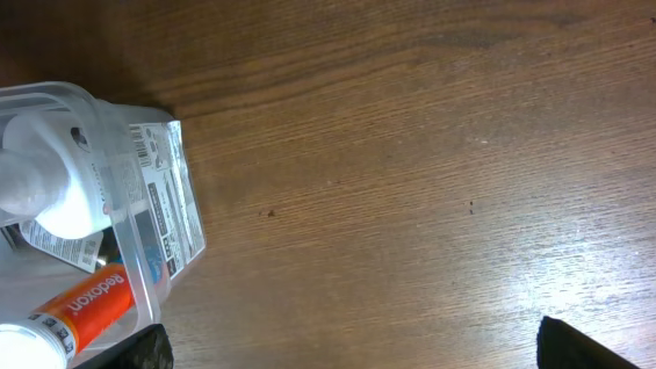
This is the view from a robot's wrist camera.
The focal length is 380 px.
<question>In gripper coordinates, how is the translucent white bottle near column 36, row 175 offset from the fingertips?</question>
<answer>5.0 in to the left, 0.7 in up, 3.0 in forward</answer>
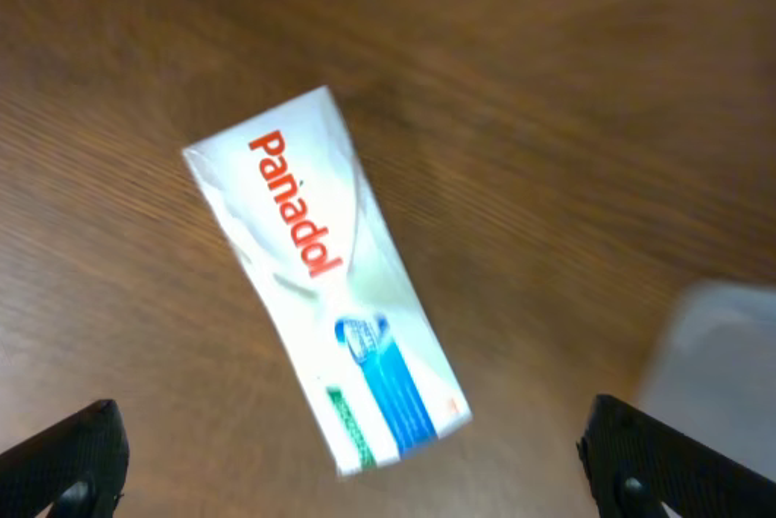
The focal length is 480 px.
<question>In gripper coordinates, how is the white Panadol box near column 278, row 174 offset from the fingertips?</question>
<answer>1.0 in to the left, 1.2 in up, 2.9 in forward</answer>
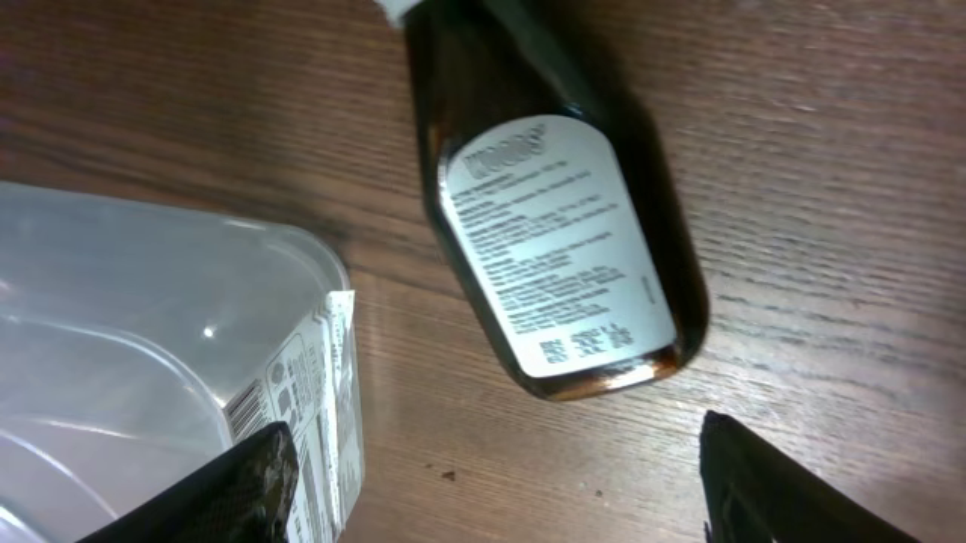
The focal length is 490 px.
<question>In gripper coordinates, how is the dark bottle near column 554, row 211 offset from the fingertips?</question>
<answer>0.6 in to the right, 1.6 in up, 0.8 in forward</answer>
